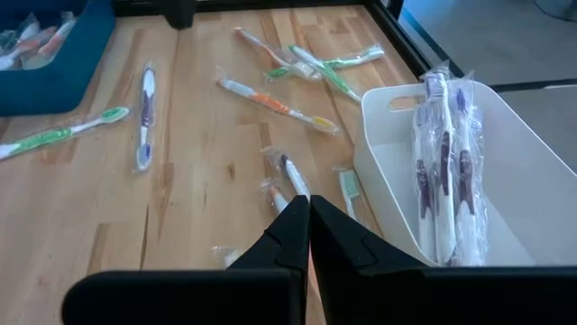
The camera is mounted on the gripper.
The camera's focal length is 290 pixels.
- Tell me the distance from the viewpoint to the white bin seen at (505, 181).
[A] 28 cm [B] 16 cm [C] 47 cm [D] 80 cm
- [A] 28 cm
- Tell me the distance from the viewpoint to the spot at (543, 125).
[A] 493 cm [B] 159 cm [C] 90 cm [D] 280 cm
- [B] 159 cm
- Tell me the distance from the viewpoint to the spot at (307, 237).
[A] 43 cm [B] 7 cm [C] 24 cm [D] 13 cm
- [B] 7 cm
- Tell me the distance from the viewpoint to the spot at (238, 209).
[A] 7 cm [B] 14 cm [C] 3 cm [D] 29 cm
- [D] 29 cm
